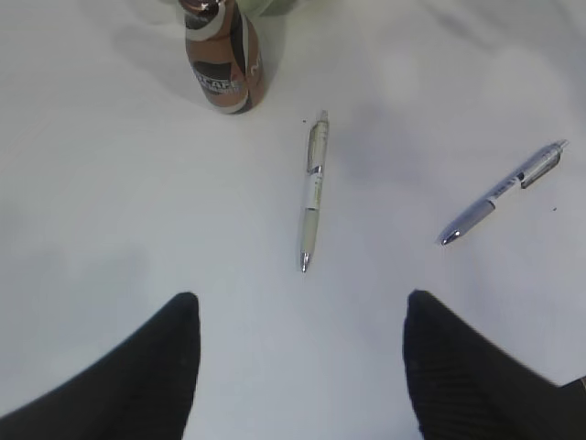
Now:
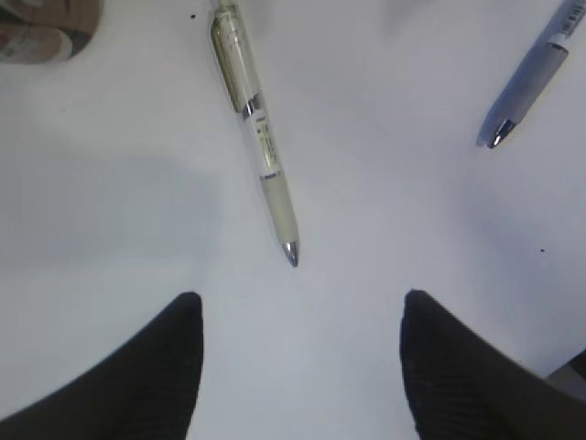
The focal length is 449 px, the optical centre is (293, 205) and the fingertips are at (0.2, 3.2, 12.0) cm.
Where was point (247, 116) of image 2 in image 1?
[312, 173]
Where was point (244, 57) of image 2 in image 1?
[323, 145]
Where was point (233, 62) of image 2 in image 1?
[316, 146]
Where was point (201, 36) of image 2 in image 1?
[304, 132]
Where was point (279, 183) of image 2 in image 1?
[315, 215]
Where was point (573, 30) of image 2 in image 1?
[499, 196]
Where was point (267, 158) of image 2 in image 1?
[314, 199]
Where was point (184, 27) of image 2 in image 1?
[297, 124]
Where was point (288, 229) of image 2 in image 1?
[310, 245]
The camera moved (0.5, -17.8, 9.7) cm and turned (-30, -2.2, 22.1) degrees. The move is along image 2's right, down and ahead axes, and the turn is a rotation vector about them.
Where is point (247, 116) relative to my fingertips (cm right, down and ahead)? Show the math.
Match in image 1: (312, 173)
Lens distortion: small
Without the rotation = (312, 173) rotated by (30, 2.2, -22.1) degrees = (267, -102)
Shift in y = -102 - 116 = -218 px
Pixels from centre = -102 - 205 = -307 px
Depth = (focal length * move down - pixels from centre * move ahead) / shift = (449 * (-17.8) - (-307) * 9.7) / (-218) = (-7992.2 - (-2977.9)) / (-218) = -5014.3 / (-218) = 23.0 cm
Right of the camera = (x - centre x) * depth / focal length = (247 - 293) * 23.0 / 449 = -2.4 cm
Down from the camera = (y - centre y) * depth / focal length = (116 - 205) * 23.0 / 449 = -4.6 cm
Offset = (right, down, depth) - fingertips = (-2.4, -4.6, 23.0) - (0.2, 3.2, 12.0) = (-2.6, -7.8, 11.0) cm
Between the fingers? no
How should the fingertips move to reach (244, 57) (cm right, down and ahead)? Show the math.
Match in image 1: (323, 145)
Lens distortion: small
Without the rotation = (323, 145) rotated by (30, 2.2, -22.1) degrees = (265, -148)
Shift in y = -148 - 57 = -205 px
Pixels from centre = -148 - 205 = -353 px
Depth = (focal length * move down - pixels from centre * move ahead) / shift = (449 * (-17.8) - (-353) * 9.7) / (-205) = (-7992.2 - (-3424.1)) / (-205) = -4568.1 / (-205) = 22.3 cm
Right of the camera = (x - centre x) * depth / focal length = (244 - 293) * 22.3 / 449 = -2.4 cm
Down from the camera = (y - centre y) * depth / focal length = (57 - 205) * 22.3 / 449 = -7.4 cm
Offset = (right, down, depth) - fingertips = (-2.4, -7.4, 22.3) - (0.2, 3.2, 12.0) = (-2.6, -10.6, 10.3) cm
Between the fingers? no
